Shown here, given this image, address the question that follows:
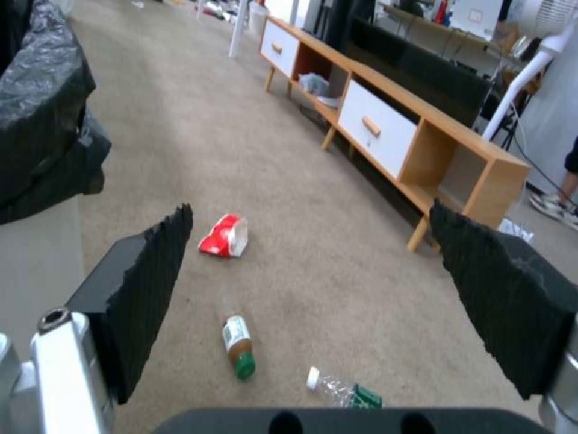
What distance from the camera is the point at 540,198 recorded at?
2857 millimetres

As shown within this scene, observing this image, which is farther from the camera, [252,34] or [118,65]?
[252,34]

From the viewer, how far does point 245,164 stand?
123.4 cm

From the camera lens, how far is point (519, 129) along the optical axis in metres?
3.230

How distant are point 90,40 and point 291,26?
1.214 metres

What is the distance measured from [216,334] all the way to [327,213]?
67.0 centimetres

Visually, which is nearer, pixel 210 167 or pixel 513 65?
pixel 210 167

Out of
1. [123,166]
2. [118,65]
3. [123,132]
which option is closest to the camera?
[123,166]

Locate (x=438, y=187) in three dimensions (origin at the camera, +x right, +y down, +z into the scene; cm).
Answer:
(69.7, -10.1, 137.5)

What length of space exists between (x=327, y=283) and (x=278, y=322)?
0.728 feet

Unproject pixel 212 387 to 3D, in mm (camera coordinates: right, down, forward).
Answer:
(-147, 243, 553)

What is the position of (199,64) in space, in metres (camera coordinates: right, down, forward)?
(-0.631, -0.794, 2.041)

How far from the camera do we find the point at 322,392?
61.7cm

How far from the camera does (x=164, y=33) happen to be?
7.577 feet

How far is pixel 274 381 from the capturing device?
60.4cm

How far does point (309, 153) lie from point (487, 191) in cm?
83.4

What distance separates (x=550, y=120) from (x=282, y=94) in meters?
2.845

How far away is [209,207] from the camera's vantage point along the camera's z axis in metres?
0.943

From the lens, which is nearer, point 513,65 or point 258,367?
point 258,367

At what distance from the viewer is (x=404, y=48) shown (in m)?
1.601

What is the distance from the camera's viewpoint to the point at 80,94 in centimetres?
22.7

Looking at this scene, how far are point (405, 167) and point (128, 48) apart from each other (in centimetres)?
166.0

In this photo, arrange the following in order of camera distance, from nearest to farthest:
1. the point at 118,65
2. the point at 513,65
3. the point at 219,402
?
the point at 219,402 → the point at 118,65 → the point at 513,65
